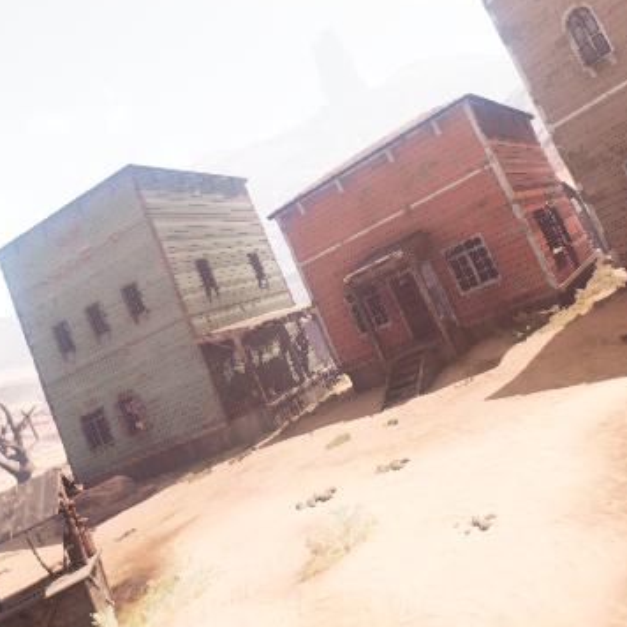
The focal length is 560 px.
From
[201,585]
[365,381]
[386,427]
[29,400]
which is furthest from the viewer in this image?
[29,400]

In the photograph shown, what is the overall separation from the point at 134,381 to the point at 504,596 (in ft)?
64.1

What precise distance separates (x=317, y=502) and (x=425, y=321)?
10.5 meters

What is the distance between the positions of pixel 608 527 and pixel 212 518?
342 inches

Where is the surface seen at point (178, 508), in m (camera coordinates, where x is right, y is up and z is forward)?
(-3.35, -4.74, 15.26)

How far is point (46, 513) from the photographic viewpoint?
8870mm

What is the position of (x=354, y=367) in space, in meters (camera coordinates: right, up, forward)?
(1.46, -1.73, 19.96)

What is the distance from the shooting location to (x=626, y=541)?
16.0ft

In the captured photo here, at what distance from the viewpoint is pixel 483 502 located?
22.8 feet

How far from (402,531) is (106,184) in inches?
734

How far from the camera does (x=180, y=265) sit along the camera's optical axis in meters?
21.8

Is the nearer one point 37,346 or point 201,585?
point 201,585

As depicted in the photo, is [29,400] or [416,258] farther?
[29,400]

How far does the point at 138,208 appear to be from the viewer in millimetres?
21361

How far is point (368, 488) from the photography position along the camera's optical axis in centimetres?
940

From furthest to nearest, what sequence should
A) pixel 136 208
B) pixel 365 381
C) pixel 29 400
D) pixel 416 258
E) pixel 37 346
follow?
pixel 29 400
pixel 37 346
pixel 136 208
pixel 365 381
pixel 416 258

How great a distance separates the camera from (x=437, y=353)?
16.1m

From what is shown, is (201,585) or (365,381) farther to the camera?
(365,381)

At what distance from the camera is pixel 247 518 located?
35.7ft

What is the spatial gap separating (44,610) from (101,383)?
49.9ft

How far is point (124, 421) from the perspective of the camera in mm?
23064

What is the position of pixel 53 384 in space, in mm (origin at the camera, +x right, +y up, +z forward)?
(-10641, -2718, 24482)

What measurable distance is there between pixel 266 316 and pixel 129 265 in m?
5.81
